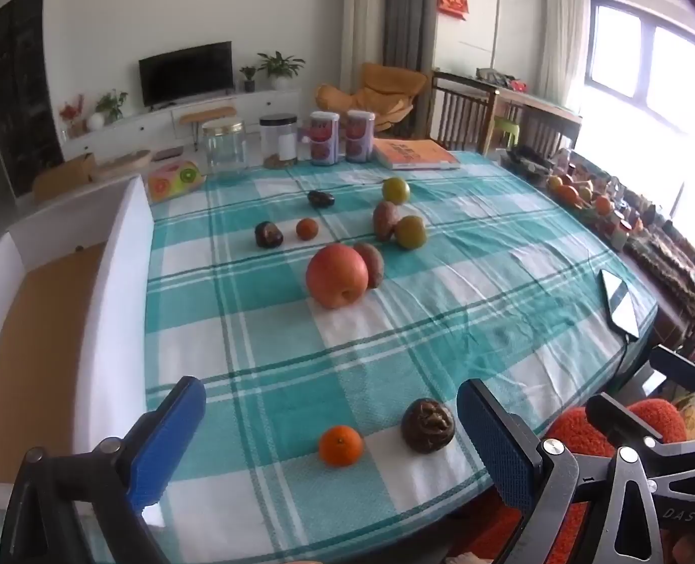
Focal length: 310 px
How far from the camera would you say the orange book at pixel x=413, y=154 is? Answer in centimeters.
71.1 cm from the camera.
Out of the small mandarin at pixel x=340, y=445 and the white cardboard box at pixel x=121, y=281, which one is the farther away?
The white cardboard box, by depth.
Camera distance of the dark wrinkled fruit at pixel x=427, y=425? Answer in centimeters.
The dark wrinkled fruit at pixel x=427, y=425 sits about 22.6 cm away.
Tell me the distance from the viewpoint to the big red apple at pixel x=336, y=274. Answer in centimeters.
The big red apple at pixel x=336, y=274 sits about 31.7 cm away.
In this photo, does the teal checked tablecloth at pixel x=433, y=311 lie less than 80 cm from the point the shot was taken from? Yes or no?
Yes.
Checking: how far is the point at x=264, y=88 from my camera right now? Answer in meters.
Estimated at 2.432 m.
